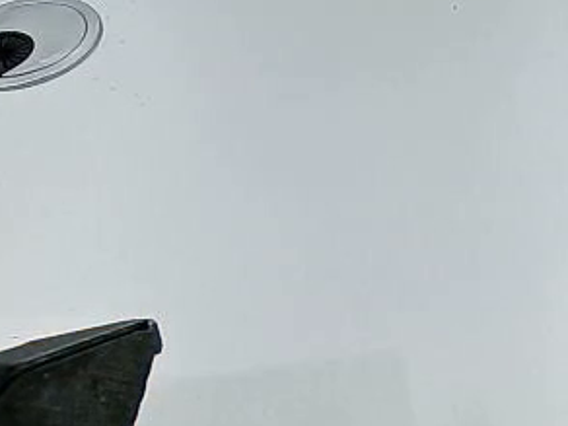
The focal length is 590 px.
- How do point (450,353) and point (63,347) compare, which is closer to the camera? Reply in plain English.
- Closer: point (63,347)
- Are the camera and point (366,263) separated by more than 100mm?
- Yes.
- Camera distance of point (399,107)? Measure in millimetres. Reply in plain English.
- The camera is 205mm from point (399,107).
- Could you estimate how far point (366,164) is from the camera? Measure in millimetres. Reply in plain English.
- Looks like 192mm.
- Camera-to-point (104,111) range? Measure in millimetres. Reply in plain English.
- Depth: 228mm.
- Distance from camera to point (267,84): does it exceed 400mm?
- No.
